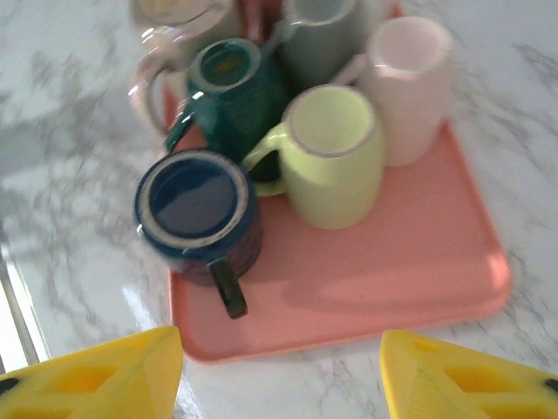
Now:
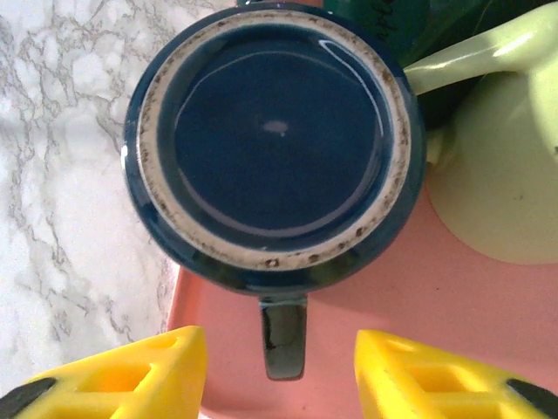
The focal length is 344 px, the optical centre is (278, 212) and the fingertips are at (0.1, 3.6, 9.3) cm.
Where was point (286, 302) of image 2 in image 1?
[218, 258]
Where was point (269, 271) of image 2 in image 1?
[204, 246]
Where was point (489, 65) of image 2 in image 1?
[267, 149]
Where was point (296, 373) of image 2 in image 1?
[241, 308]
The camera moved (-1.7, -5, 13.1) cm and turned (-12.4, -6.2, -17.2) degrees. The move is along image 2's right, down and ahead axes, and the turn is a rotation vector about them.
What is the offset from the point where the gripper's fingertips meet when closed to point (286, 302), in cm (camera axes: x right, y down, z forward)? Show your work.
Same point in image 1: (218, 258)
Lens distortion: small
Corrected for the turn = (218, 258) rotated by (12.4, 6.2, 17.2) degrees = (256, 170)
Disparity in y = 170 − 302 = -132 px
Pixels from centre = 170 − 212 = -42 px
Depth = (focal length × move down − pixels from centre × move ahead) / disparity = (344 × (-5) − (-42) × 13.1) / (-132) = (-1720 − (-550.2)) / (-132) = -1169.8 / (-132) = 8.9 cm
Right of the camera = (x − centre x) × depth / focal length = (286 − 278) × 8.9 / 344 = 0.2 cm
Down from the camera = (y − centre y) × depth / focal length = (302 − 212) × 8.9 / 344 = 2.3 cm
Offset = (right, down, depth) − fingertips = (0.2, 2.3, 8.9) − (0.1, 3.6, 9.3) = (0.1, -1.3, -0.4) cm
Would closing now pinch that exact spot? maybe
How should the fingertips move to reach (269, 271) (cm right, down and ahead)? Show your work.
Same point in image 1: (204, 246)
Lens distortion: small
Corrected for the turn = (204, 246) rotated by (12.4, 6.2, 17.2) degrees = (246, 155)
Disparity in y = 155 − 271 = -116 px
Pixels from centre = 155 − 212 = -57 px
Depth = (focal length × move down − pixels from centre × move ahead) / disparity = (344 × (-5) − (-57) × 13.1) / (-116) = (-1720 − (-746.7)) / (-116) = -973.3 / (-116) = 8.4 cm
Right of the camera = (x − centre x) × depth / focal length = (269 − 278) × 8.4 / 344 = -0.2 cm
Down from the camera = (y − centre y) × depth / focal length = (271 − 212) × 8.4 / 344 = 1.4 cm
Offset = (right, down, depth) − fingertips = (-0.2, 1.4, 8.4) − (0.1, 3.6, 9.3) = (-0.3, -2.2, -0.9) cm
Would closing now pinch that exact spot? no
